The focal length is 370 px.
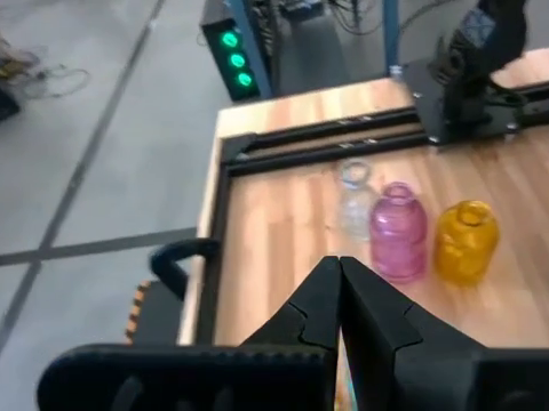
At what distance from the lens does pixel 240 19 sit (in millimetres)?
1448

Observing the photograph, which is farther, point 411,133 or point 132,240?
point 132,240

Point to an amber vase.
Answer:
(467,239)

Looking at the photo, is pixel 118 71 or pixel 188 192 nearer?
pixel 188 192

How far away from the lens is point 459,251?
14.14 inches

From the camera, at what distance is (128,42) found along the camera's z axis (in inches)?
131.31

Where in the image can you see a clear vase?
[355,195]

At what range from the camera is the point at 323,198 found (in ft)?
1.72

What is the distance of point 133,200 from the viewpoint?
2.01 meters

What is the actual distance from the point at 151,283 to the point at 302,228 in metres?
1.26

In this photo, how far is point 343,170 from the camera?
0.40m

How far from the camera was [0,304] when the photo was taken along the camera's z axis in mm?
1779

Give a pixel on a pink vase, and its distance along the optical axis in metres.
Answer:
(399, 228), 0.362 metres

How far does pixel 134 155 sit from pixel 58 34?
251.5 cm

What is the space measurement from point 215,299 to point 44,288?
65.06 inches

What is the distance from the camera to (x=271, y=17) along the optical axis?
2.47 metres

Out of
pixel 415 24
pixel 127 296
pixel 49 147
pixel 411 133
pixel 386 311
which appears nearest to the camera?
pixel 386 311

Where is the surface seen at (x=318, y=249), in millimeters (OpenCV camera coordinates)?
(58, 57, 475)

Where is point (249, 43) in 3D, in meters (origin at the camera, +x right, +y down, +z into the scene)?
(-0.096, -0.653, 1.509)

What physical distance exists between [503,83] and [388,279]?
1.324ft
